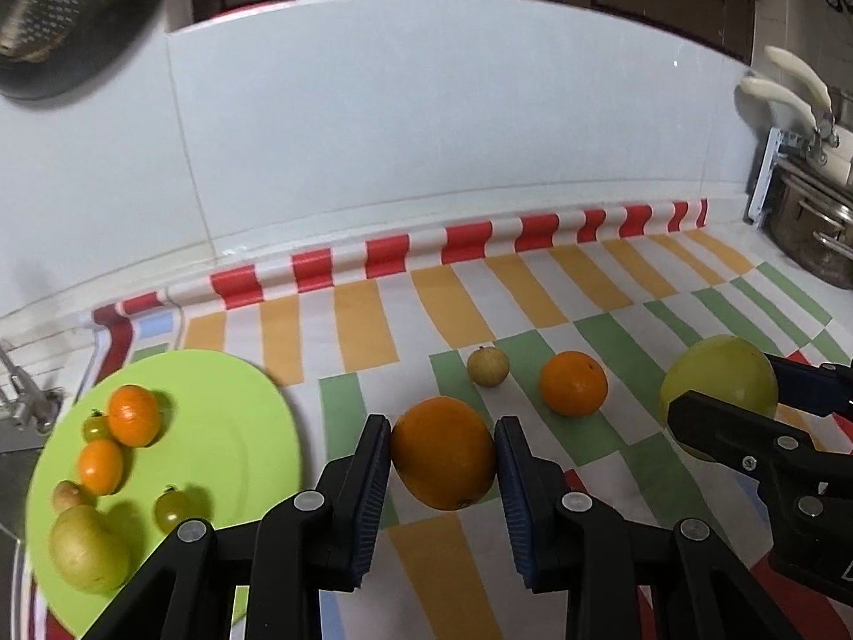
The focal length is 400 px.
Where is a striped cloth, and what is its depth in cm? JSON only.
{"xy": [441, 639], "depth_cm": 13.9}
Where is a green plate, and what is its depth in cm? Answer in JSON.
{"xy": [227, 445], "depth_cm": 21.1}
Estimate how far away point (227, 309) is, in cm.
32.5
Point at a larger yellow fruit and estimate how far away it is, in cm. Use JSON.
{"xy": [726, 369], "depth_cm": 11.6}
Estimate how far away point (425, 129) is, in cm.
31.0
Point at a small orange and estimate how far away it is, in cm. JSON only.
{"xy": [575, 387], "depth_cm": 22.0}
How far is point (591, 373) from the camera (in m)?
0.222
